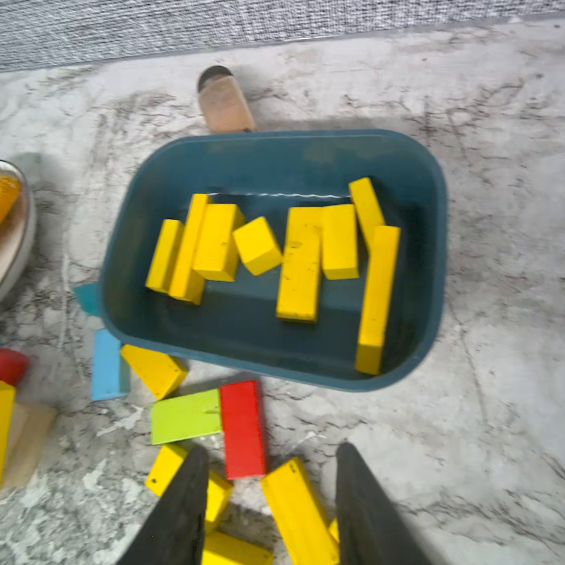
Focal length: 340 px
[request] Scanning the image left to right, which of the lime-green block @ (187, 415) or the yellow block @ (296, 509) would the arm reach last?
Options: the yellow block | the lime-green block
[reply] the yellow block
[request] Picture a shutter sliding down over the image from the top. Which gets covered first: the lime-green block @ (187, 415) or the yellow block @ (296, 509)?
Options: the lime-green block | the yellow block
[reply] the lime-green block
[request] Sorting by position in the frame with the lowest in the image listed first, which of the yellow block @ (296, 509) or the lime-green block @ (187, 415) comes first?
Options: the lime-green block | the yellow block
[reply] the yellow block
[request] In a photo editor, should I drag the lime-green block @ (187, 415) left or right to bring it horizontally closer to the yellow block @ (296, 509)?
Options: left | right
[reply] right
